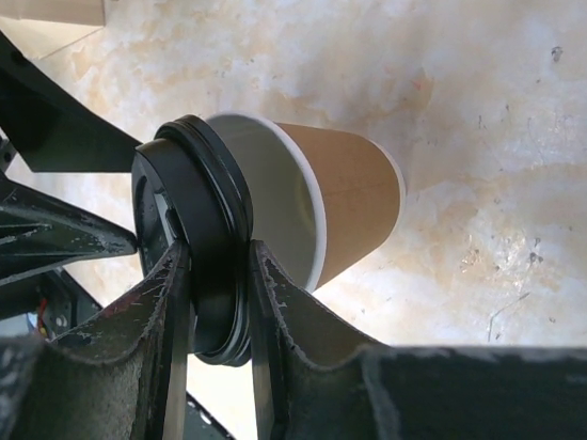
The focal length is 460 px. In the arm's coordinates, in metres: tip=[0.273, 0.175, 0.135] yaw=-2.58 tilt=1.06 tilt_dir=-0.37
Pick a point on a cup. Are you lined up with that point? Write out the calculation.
Cup: pixel (323, 178)
Spot straight below the gripper: (382, 216)
Error right in the picture ≈ 0.010 m, after correcting for the viewing angle (in raw pixels, the point is left of the landing spot)
Error up in the picture ≈ 0.021 m
Picture right, in the arm's axes = (cos(yaw), sin(yaw)) = (cos(-2.58), sin(-2.58)) = (-0.846, -0.533)
Picture up, in the arm's axes = (-sin(yaw), cos(yaw)) = (0.533, -0.846)
Move = error right * picture right + error up * picture up = 0.010 * (-0.846, -0.533) + 0.021 * (0.533, -0.846) = (0.003, -0.023) m
Goal = tip + move = (0.273, 0.175) + (0.003, -0.023) = (0.276, 0.152) m
Distance to move = sqrt(0.003^2 + (-0.023)^2) = 0.023 m
Lined up (within 0.02 m)? 0.023 >= 0.02, so no
